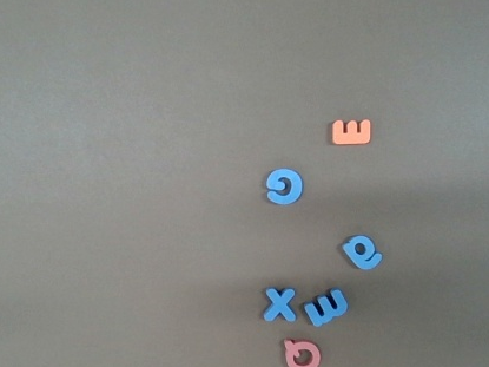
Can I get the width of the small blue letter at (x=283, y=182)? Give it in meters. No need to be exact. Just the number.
0.03

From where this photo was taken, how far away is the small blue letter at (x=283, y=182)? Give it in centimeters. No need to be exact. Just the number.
41

